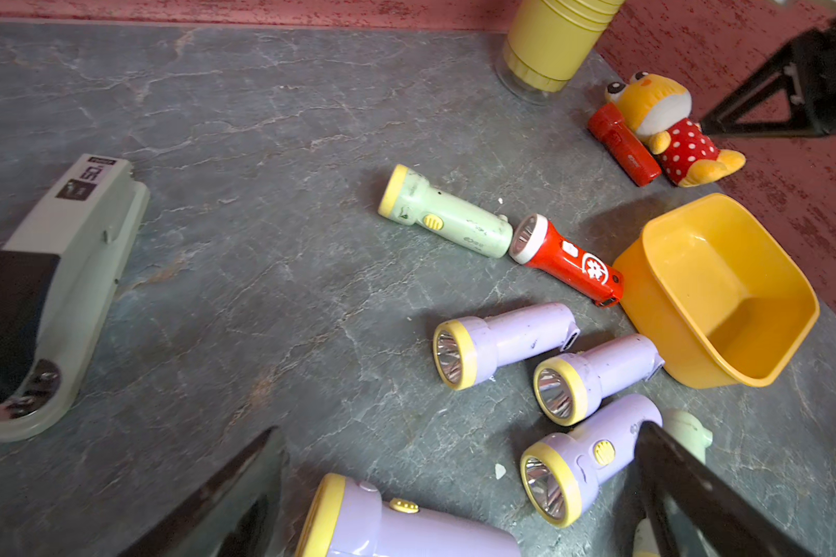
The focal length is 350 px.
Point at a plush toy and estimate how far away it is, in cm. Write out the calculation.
Pixel: (653, 101)
Edges: (631, 80), (717, 179)
Span in the image = √((717 - 631)² + (179 - 80)²) = 131 px
True span ≈ 18.5 cm
Depth = focal length · true span / span in the image = 350 · 18.5 / 131 = 49.4 cm
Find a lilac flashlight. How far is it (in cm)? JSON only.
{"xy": [566, 462], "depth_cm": 22.2}
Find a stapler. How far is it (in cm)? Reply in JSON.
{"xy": [79, 257], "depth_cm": 19.0}
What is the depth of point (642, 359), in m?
0.30
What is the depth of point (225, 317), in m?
0.23
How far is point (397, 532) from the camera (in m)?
0.18
